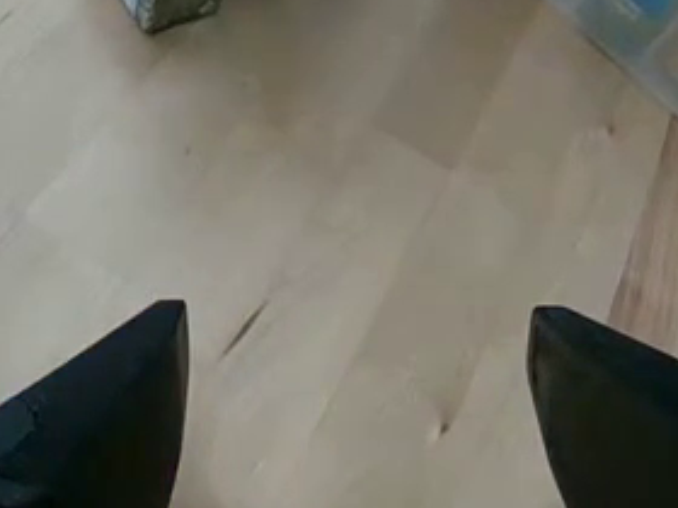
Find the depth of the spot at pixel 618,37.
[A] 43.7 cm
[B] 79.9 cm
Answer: A
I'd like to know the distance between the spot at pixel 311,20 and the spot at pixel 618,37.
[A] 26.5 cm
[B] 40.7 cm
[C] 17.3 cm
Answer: C
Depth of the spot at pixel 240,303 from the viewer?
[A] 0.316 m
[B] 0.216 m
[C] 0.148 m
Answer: A
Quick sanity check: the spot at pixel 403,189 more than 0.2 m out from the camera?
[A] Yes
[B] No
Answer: A
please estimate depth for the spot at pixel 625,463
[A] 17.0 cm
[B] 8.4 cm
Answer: B
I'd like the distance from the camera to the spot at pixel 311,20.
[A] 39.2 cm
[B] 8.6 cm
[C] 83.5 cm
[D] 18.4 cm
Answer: A
